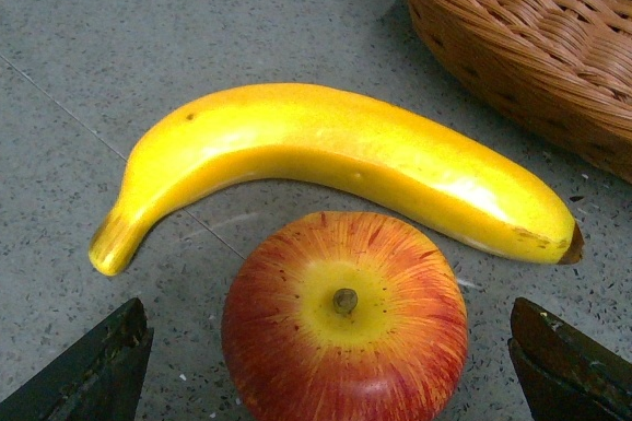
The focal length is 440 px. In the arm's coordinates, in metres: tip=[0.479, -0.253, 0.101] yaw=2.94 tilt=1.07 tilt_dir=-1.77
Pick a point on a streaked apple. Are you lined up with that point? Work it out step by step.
Streaked apple: pixel (343, 332)
Spot straight below the gripper: (318, 312)
Offset right in the image ≈ 0.006 m
Offset up in the image ≈ -0.005 m
Image right, in the arm's axes = (cos(yaw), sin(yaw)) = (cos(2.94), sin(2.94)) = (-0.980, 0.200)
Image up, in the arm's axes = (-sin(yaw), cos(yaw)) = (-0.200, -0.980)
Move = offset right × image right + offset up × image up = 0.006 × (-0.980, 0.200) + (-0.005) × (-0.200, -0.980) = (-0.005, 0.006) m
Target = tip + move = (0.479, -0.253) + (-0.005, 0.006) = (0.474, -0.247) m
Length of the move = √((-0.005)² + 0.006²) = 0.008 m
Lined up (within 0.02 m)? 0.008 < 0.02, so yes
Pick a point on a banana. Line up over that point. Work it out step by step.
Banana: pixel (348, 170)
Spot straight below the gripper: (318, 312)
Offset right in the image ≈ 0.018 m
Offset up in the image ≈ 0.072 m
Image right, in the arm's axes = (cos(yaw), sin(yaw)) = (cos(2.94), sin(2.94)) = (-0.980, 0.200)
Image up, in the arm's axes = (-sin(yaw), cos(yaw)) = (-0.200, -0.980)
Move = offset right × image right + offset up × image up = 0.018 × (-0.980, 0.200) + 0.072 × (-0.200, -0.980) = (-0.032, -0.067) m
Target = tip + move = (0.479, -0.253) + (-0.032, -0.067) = (0.447, -0.320) m
Length of the move = √((-0.032)² + (-0.067)²) = 0.074 m
Already lined up (within 0.02 m)? 0.074 ≥ 0.02, so no
